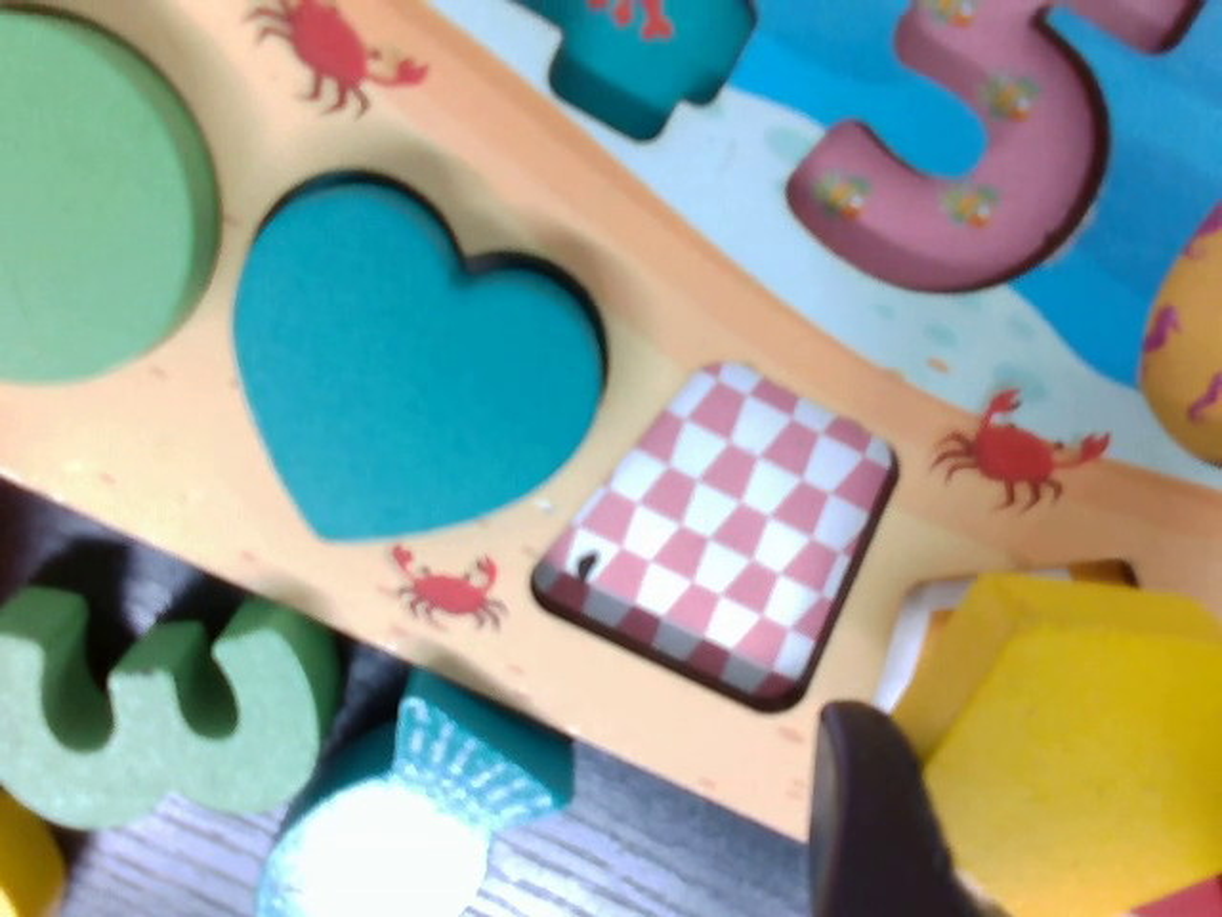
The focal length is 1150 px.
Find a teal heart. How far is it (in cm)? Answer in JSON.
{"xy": [422, 383], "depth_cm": 11.4}
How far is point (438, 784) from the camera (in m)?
0.13
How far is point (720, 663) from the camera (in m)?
0.14
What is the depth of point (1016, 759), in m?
0.11
